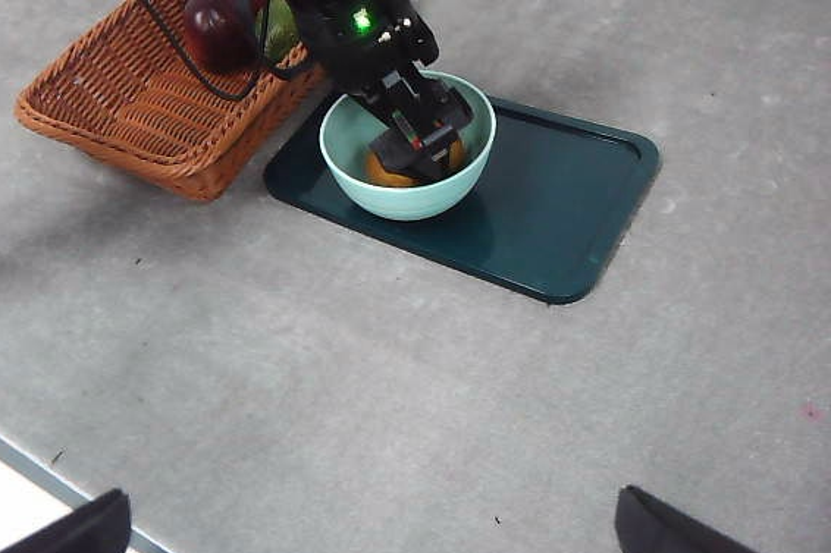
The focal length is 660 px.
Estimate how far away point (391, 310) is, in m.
0.45
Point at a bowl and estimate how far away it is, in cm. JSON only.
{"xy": [350, 128], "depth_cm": 47.9}
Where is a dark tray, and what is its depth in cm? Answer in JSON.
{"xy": [539, 228], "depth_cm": 46.4}
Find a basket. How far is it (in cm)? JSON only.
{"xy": [118, 96], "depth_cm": 57.3}
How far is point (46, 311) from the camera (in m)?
0.48
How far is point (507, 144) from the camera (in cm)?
51.1
